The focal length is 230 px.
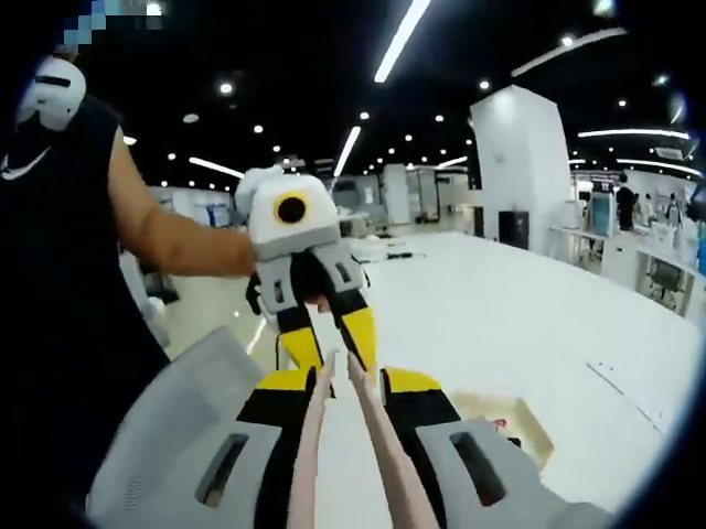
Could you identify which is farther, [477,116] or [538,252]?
[477,116]

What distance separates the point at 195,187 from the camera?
4708mm

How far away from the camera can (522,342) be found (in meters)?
0.395

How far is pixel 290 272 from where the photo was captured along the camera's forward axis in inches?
7.86

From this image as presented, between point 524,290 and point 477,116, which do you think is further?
point 477,116

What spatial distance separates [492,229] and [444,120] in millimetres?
2405

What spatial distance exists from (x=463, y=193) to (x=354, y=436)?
5731 millimetres

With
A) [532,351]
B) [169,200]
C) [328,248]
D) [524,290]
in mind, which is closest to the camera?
[328,248]

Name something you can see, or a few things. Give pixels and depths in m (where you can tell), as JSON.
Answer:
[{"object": "white counter", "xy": [530, 320], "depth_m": 0.464}, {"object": "pale container", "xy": [526, 433]}]

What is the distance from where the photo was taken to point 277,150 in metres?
4.680

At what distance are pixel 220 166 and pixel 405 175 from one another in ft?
14.460

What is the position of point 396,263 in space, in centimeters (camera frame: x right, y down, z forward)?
(22.7, -1.3, 112.1)

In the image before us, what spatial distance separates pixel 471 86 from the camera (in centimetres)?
228.9

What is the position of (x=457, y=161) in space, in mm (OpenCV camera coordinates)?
(2598, -2545, 4826)

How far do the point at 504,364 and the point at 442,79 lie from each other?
11.437 ft

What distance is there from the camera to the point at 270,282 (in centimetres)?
19.3

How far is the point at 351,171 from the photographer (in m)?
5.367

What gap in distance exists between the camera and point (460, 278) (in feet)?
2.724
